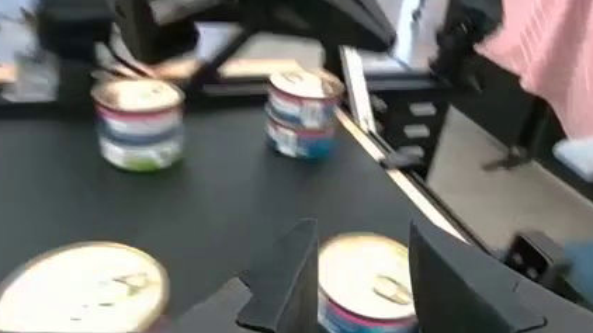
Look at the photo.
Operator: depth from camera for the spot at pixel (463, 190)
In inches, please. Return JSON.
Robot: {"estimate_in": 83.8}
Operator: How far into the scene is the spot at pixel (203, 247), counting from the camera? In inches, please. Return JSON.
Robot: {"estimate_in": 16.0}
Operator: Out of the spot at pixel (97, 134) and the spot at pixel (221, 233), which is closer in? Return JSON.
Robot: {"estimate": "spot at pixel (221, 233)"}
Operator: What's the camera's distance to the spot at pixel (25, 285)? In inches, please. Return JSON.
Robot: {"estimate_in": 10.3}
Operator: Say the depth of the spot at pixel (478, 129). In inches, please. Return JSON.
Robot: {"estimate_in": 108.4}
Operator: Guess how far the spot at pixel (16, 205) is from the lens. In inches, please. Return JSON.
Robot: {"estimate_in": 17.1}
